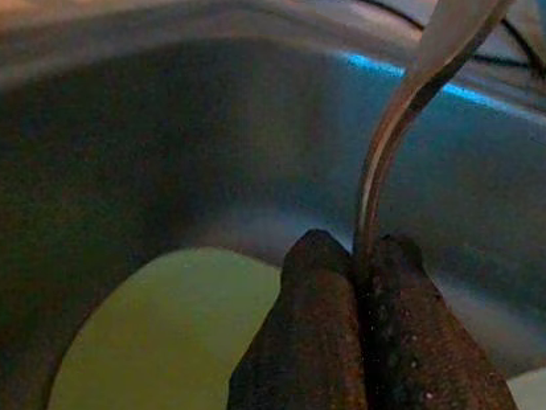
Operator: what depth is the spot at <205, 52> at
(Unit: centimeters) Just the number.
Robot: 35.5
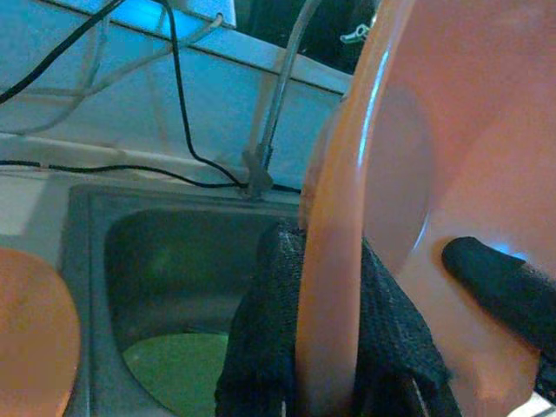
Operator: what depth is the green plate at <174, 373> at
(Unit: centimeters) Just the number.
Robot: 42.3
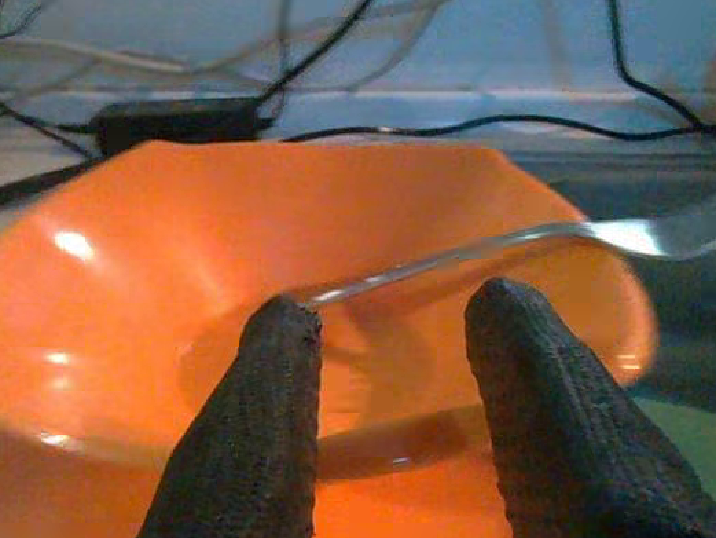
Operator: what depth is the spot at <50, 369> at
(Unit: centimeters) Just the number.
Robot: 16.1
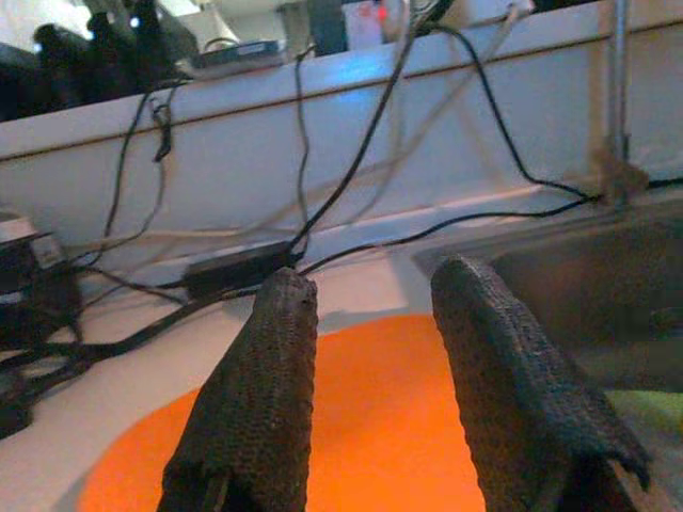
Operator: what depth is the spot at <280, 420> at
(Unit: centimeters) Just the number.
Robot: 6.2
